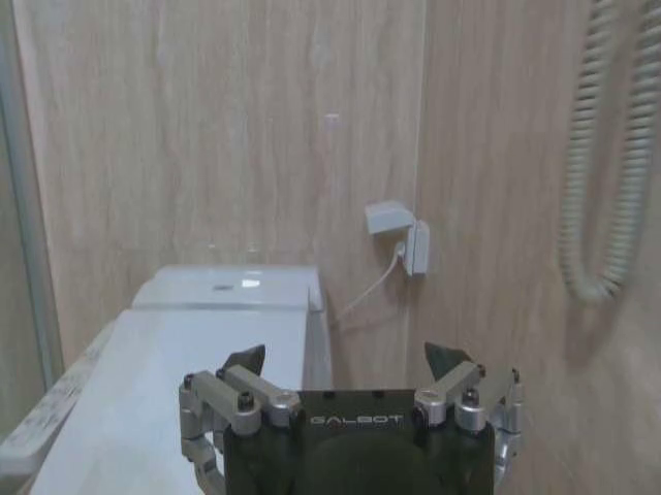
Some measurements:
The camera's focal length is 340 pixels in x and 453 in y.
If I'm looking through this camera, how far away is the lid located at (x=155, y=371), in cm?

~58.6 cm.

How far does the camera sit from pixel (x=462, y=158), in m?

~0.660 m.

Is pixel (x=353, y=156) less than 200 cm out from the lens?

Yes.

